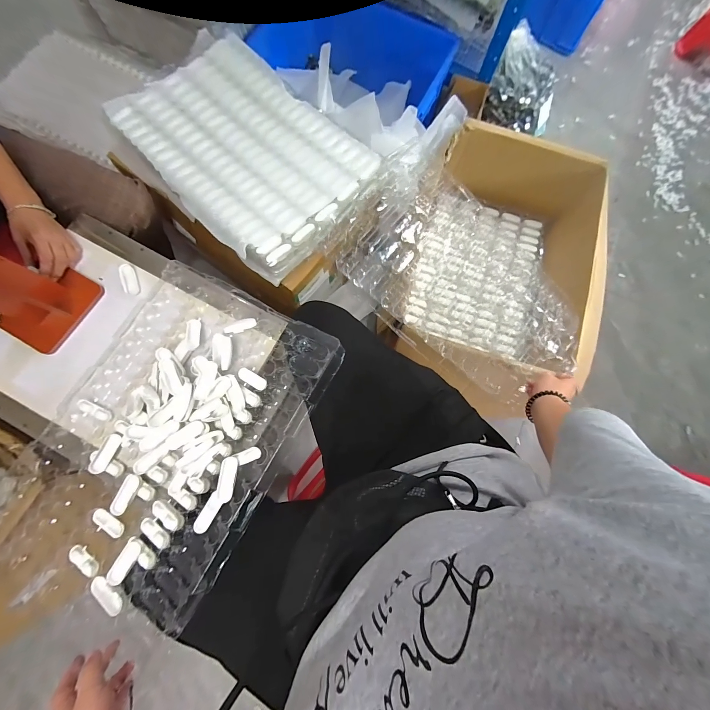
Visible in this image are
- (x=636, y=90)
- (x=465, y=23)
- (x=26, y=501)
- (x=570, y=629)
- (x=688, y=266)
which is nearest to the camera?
(x=570, y=629)

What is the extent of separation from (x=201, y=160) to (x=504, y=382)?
0.866 meters

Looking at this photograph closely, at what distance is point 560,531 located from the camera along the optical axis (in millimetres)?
165

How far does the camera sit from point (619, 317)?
1186mm

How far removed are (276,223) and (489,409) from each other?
630 mm

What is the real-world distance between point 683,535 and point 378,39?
1669 mm

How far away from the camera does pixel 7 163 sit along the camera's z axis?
1.808ft

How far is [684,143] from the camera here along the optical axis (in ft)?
4.373

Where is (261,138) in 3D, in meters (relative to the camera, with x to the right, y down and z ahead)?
(-0.231, -0.531, 0.732)

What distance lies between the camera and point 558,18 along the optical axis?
1354 mm

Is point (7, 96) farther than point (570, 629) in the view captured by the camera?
Yes

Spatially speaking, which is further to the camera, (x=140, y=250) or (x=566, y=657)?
(x=140, y=250)

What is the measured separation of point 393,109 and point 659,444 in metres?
1.653

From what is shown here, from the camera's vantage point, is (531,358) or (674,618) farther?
(531,358)

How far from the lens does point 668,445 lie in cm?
114.4

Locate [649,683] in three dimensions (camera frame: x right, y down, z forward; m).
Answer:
(0.115, 0.128, 0.116)

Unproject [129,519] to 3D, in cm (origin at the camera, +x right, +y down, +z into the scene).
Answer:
(-36.6, 26.8, 48.5)

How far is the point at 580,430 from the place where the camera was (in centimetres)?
27.0

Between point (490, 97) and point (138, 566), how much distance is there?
5.262ft

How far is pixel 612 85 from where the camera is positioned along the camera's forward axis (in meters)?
1.413

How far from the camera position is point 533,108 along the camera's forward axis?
42.34 inches

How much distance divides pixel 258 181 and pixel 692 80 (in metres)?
2.136

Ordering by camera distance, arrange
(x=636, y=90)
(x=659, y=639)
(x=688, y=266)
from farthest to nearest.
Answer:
(x=636, y=90) > (x=688, y=266) > (x=659, y=639)
